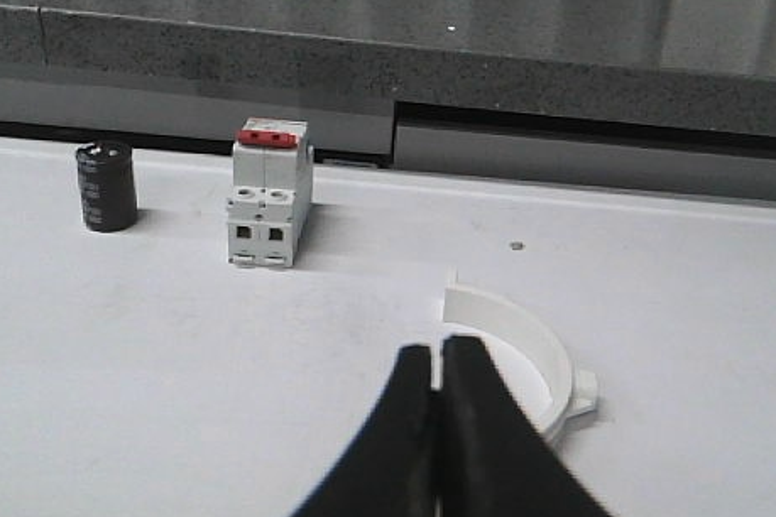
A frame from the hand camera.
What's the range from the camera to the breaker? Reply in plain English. That's 45.4 centimeters.
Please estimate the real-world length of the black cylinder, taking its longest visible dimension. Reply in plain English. 5.3 centimeters end to end.
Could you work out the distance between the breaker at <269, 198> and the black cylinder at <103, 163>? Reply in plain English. Approximately 9.6 centimeters.
